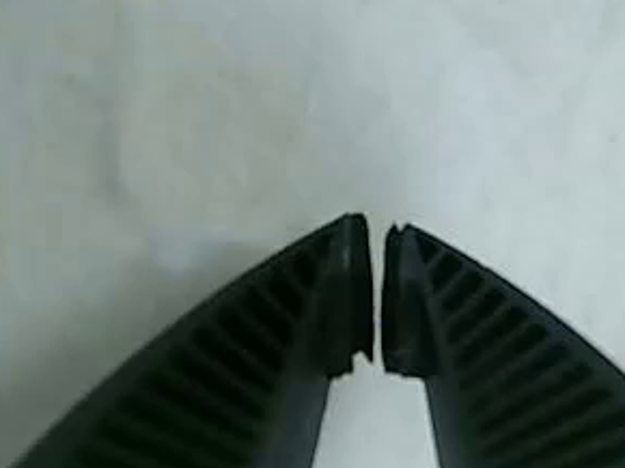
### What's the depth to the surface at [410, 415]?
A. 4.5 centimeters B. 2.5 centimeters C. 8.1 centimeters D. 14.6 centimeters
D. 14.6 centimeters

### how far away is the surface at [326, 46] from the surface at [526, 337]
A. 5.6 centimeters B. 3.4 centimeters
A. 5.6 centimeters

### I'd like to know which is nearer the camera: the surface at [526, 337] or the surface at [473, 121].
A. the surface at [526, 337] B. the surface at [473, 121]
A. the surface at [526, 337]

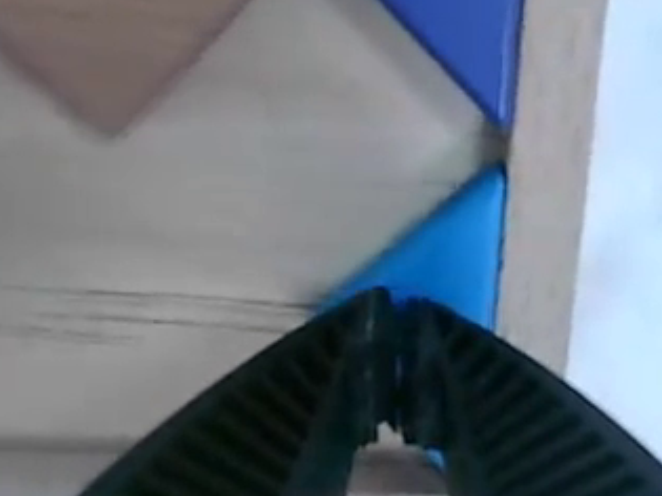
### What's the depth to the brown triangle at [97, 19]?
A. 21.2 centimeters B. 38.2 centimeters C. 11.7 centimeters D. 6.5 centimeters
C. 11.7 centimeters

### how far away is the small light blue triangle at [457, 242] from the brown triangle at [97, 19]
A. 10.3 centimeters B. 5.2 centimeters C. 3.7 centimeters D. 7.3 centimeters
B. 5.2 centimeters

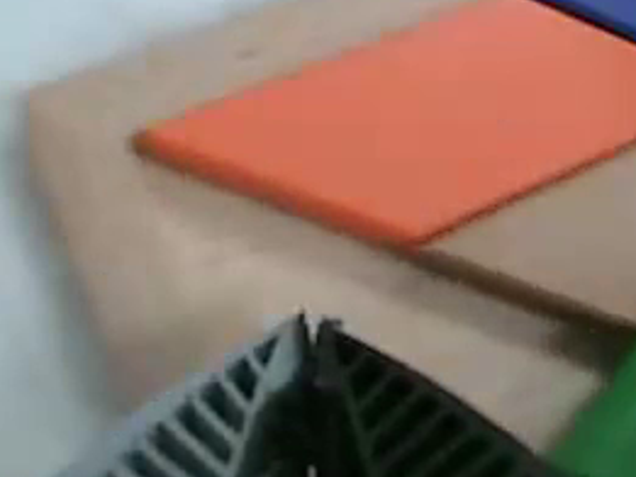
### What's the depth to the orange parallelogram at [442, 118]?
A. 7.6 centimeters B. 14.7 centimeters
B. 14.7 centimeters

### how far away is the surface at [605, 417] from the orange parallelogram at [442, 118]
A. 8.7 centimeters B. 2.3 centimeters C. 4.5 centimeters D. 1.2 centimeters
C. 4.5 centimeters

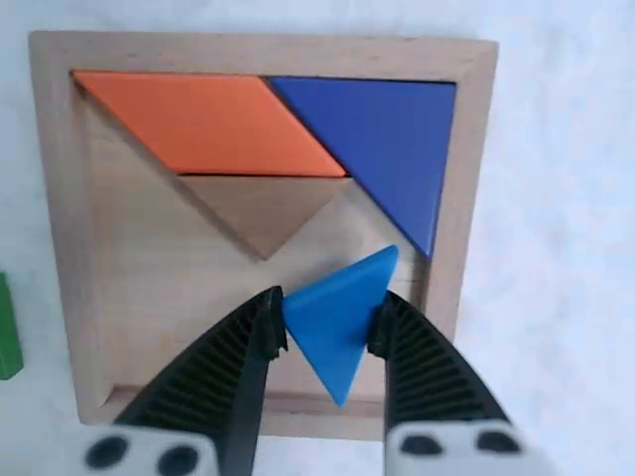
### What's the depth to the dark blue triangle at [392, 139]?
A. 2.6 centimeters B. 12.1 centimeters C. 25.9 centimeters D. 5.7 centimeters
B. 12.1 centimeters

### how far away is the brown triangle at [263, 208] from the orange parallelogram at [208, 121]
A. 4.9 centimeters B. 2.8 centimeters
B. 2.8 centimeters

